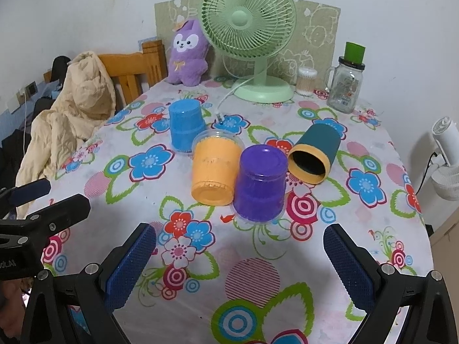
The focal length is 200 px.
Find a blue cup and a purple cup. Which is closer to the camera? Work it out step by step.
Blue cup: pixel (185, 125), depth ≈ 30.9 cm
Purple cup: pixel (260, 184), depth ≈ 21.1 cm
Comparison: 21.1 < 30.9
Answer: purple cup
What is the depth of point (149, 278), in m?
0.19
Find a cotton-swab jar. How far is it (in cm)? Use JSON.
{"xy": [306, 80], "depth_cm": 51.3}
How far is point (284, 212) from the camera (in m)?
0.26
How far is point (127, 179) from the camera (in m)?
0.30
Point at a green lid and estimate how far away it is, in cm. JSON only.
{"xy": [355, 53], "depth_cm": 37.6}
